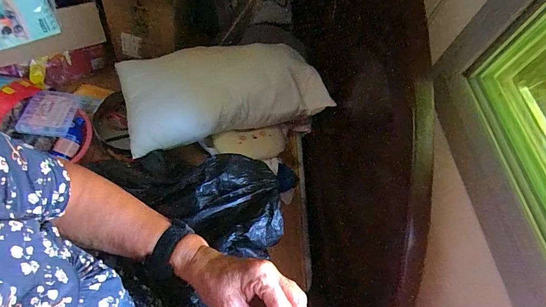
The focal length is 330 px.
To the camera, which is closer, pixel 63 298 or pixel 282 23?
pixel 63 298

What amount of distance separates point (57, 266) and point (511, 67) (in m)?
0.81

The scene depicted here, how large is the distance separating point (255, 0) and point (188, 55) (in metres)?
0.48

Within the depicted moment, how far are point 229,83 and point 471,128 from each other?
644 mm

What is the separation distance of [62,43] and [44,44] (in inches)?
1.99

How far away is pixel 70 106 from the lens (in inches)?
37.83

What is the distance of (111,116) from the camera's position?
110.4 cm

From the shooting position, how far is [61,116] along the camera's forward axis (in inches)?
37.58

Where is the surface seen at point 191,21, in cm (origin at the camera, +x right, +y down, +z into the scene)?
(-36.4, -57.7, 144.1)

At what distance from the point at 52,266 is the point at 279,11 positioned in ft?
4.33

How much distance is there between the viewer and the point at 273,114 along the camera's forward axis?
1.05m

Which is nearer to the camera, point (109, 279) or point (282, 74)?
point (109, 279)

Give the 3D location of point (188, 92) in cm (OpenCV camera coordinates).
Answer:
(-26.2, -18.7, 100.1)

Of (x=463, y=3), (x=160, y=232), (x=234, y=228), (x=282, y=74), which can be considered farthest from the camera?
(x=282, y=74)

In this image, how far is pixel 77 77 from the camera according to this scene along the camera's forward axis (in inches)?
43.74

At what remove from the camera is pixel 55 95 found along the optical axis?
0.96 metres

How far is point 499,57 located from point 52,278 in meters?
0.77

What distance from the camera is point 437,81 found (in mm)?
757

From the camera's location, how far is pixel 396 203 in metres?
1.14

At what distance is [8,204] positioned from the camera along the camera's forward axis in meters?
0.25

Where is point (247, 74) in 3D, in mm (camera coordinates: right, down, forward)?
(-82, -241, 1020)

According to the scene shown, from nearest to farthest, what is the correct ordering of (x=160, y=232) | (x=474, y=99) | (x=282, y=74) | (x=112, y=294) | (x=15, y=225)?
1. (x=15, y=225)
2. (x=112, y=294)
3. (x=160, y=232)
4. (x=474, y=99)
5. (x=282, y=74)

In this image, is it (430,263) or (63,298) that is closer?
(63,298)
